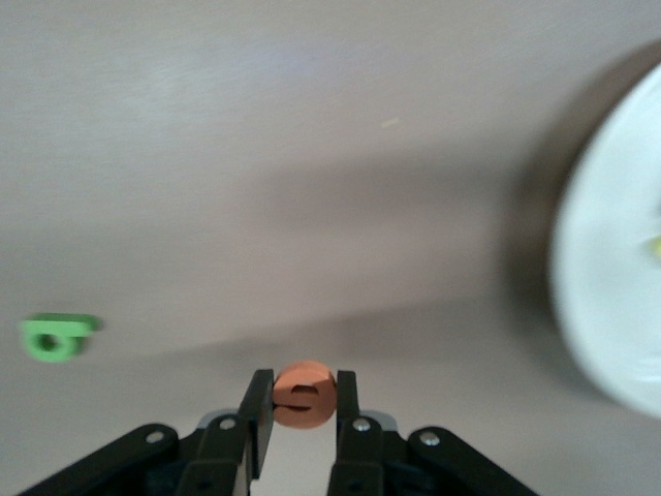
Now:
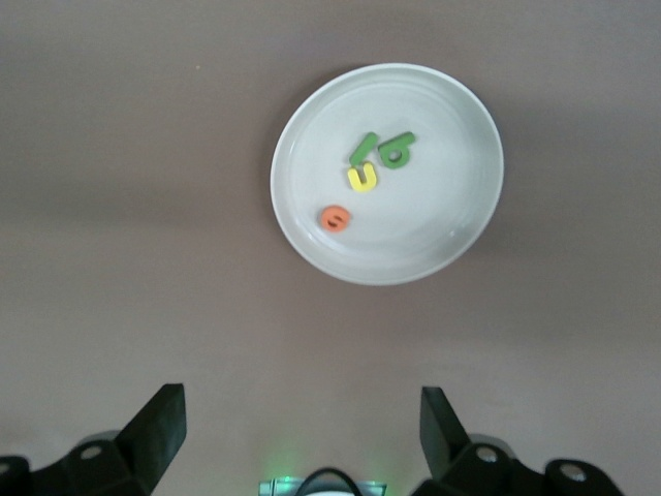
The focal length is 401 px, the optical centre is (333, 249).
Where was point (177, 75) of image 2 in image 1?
[359, 145]
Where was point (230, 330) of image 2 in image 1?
out of view
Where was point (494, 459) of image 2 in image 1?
on the gripper
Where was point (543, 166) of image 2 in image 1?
out of view
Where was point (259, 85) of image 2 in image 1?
[497, 122]
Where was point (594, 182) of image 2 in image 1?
out of view
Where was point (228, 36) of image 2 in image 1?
[439, 57]
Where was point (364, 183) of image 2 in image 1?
out of view
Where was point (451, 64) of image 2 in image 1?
out of view
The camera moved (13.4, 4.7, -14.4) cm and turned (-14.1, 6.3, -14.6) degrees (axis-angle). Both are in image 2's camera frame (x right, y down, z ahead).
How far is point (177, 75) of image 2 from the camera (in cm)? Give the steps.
Same point in image 1: (359, 145)
Lens distortion: small
Without the rotation = (359, 145) rotated by (14.1, -6.3, 14.6) degrees = (357, 37)
Parallax in x = 357 − 177 = 180 px
Pixels from centre = 357 − 333 = 24 px
Depth = (focal length × move right − pixels from centre × move ahead) ÷ parallax = (401 × 13.4 − 24 × (-14.4)) ÷ 180 = (5373.4 − (-345.6)) ÷ 180 = 5719 ÷ 180 = 31.8 cm
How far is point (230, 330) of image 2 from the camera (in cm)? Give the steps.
Same point in image 1: out of view, so can't triangulate
Depth ≈ 44.7 cm
